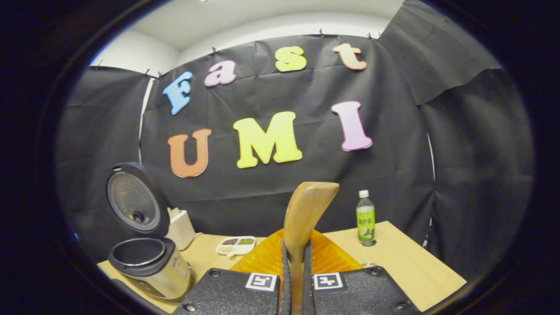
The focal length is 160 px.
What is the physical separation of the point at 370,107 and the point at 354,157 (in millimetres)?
350

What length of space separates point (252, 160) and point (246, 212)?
326 millimetres

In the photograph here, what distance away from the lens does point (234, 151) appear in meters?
0.87

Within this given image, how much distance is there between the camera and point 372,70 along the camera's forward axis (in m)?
0.77

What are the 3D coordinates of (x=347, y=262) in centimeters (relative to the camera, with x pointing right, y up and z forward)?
(4.0, -7.3, 7.3)

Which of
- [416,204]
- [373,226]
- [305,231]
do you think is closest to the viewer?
[305,231]

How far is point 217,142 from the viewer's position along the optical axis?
865 millimetres

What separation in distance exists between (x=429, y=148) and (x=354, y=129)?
19.35 inches

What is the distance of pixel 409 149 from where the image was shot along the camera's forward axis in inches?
26.25

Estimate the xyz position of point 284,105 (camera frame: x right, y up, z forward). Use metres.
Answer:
(0.019, 0.342, 0.884)

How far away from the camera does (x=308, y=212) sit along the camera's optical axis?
97 mm

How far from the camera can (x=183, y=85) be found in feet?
2.99

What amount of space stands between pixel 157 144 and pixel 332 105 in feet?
3.63

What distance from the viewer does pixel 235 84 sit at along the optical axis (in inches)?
35.08

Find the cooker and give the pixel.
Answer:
(147, 264)

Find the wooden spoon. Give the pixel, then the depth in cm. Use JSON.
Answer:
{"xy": [306, 215], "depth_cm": 9.7}

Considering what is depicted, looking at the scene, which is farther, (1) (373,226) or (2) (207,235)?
(2) (207,235)

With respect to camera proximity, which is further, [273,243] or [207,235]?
[207,235]

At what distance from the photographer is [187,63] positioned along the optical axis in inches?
37.42

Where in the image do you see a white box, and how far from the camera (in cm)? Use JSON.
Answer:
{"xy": [180, 228], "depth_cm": 55.0}

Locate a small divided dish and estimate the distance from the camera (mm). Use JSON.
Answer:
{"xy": [236, 243], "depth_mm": 576}
